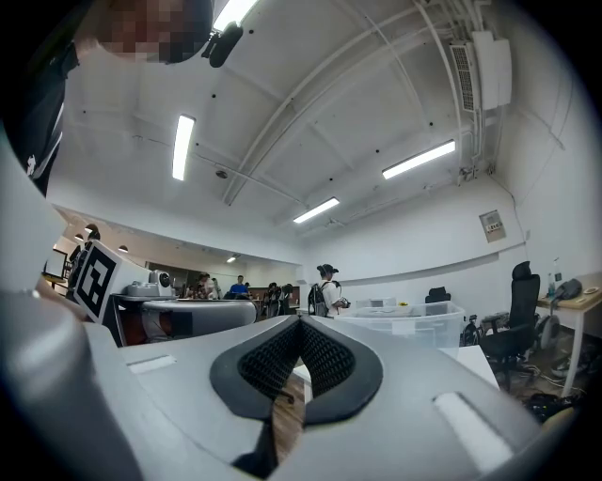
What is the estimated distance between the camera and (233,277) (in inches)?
240.41

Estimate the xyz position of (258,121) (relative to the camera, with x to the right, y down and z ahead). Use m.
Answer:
(-0.648, -1.830, 1.701)

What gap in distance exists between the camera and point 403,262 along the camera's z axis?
8.621ft

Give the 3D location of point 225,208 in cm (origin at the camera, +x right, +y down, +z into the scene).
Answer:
(-195.9, -91.0, 335.4)

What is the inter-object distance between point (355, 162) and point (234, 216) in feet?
10.110

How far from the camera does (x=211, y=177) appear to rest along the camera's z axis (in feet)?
8.800

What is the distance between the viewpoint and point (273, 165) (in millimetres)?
2515

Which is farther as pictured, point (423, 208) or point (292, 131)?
point (423, 208)

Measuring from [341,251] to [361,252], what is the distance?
589 mm

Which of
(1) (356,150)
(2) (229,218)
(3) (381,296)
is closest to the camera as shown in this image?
(1) (356,150)

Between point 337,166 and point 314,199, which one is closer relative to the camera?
point 337,166

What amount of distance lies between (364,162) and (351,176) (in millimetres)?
364

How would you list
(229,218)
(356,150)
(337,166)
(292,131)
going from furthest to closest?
(229,218), (337,166), (356,150), (292,131)

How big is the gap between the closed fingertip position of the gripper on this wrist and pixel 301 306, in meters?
4.808

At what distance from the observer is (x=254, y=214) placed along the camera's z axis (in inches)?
153.26

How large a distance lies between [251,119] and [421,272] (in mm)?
4031

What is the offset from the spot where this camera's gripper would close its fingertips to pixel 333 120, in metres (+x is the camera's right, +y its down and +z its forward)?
(0.474, -1.847, 1.564)

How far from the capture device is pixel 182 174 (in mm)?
1701

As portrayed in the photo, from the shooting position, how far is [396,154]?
77.87 inches

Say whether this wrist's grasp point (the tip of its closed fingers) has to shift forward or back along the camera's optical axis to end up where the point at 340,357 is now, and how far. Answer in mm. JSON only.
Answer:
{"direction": "back", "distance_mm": 37}

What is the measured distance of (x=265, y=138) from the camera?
6.462ft

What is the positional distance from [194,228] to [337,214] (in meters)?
3.571

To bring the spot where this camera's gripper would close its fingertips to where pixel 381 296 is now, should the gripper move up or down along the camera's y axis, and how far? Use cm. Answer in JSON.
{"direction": "down", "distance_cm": 115.5}

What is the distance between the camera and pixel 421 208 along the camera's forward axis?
8.063 feet

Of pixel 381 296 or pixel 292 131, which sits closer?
pixel 292 131

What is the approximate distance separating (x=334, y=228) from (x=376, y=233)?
51.26 inches

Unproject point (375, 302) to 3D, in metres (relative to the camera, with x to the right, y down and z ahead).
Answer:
(1.361, 1.094, 2.323)
